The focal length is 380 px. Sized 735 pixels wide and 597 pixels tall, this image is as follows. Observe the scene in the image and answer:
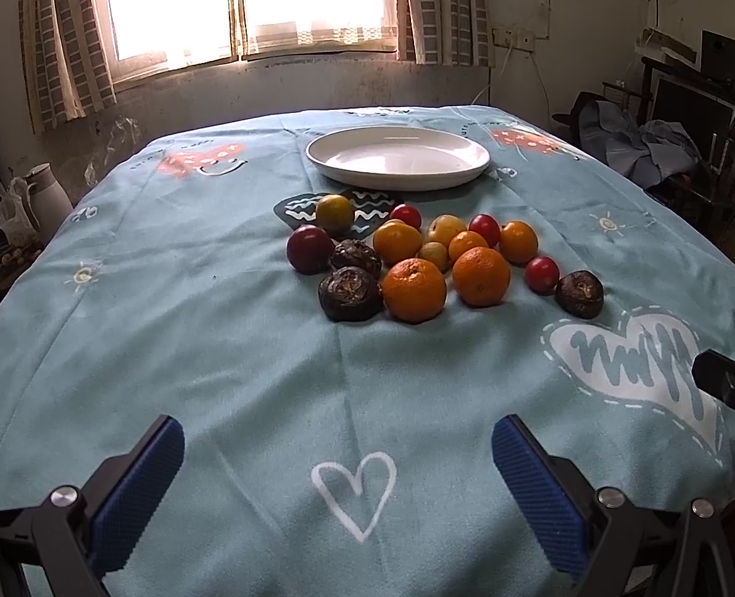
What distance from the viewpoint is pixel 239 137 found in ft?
2.06

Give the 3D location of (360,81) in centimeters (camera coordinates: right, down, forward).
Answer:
(-1.1, -76.7, 118.5)

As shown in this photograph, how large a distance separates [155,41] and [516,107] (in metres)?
1.38

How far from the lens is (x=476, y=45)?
1015 millimetres

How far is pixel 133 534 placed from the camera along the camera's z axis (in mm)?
65

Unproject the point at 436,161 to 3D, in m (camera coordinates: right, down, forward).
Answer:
(0.103, -0.201, 0.527)

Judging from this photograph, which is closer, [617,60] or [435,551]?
[435,551]

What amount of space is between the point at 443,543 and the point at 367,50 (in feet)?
4.49

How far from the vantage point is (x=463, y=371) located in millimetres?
232

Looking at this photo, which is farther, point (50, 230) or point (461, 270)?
point (50, 230)

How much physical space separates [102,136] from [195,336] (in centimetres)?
130.0

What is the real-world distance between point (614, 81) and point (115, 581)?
1977 millimetres

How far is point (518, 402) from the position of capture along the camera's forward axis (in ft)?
0.68

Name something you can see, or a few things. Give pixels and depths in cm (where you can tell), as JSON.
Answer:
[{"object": "teal-clothed bench", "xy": [213, 349], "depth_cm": 24.7}, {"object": "clustered round fruits", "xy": [435, 263]}]

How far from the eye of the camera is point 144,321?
0.27 m

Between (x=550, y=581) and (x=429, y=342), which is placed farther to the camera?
(x=429, y=342)

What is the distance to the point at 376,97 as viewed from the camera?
4.032ft

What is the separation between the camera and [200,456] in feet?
0.58
